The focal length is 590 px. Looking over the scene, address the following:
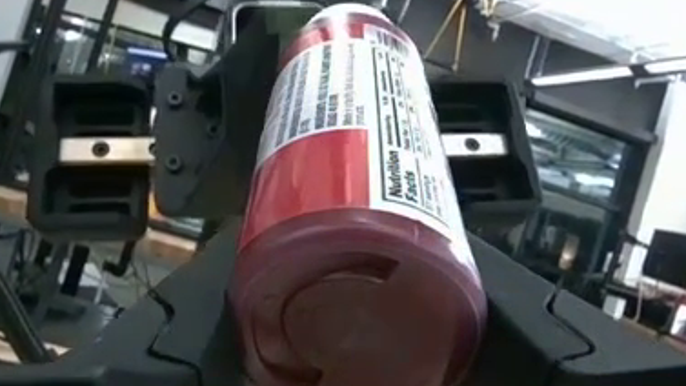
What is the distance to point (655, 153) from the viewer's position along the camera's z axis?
483.0cm

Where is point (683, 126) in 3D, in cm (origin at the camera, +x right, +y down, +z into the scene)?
(257.6, -51.6, 470.5)

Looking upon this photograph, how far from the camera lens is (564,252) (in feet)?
16.53

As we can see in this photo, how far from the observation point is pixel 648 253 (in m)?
4.12

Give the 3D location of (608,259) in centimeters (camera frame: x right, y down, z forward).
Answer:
(211.8, 52.1, 501.1)

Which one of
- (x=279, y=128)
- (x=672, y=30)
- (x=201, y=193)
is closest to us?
(x=279, y=128)

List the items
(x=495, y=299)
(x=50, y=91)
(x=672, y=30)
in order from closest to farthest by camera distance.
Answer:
(x=495, y=299) < (x=50, y=91) < (x=672, y=30)

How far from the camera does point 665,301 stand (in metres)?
3.67

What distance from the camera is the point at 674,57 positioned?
4.16 metres

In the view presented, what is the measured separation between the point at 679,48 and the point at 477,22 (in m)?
1.38

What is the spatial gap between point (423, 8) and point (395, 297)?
15.110ft

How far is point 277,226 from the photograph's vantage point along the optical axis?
76 millimetres

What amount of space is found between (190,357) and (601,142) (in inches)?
213.14

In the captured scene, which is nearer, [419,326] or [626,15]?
[419,326]

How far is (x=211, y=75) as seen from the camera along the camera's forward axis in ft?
0.60

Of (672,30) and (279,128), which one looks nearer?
(279,128)

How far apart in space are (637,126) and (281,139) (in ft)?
17.49

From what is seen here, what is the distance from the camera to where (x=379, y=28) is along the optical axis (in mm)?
124

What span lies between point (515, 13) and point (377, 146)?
482.4cm

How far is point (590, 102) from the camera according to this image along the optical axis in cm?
482.1

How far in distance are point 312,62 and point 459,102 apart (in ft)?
0.47

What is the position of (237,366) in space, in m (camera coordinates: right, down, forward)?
(-0.015, 0.024, 0.082)

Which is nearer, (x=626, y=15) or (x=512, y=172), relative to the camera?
(x=512, y=172)
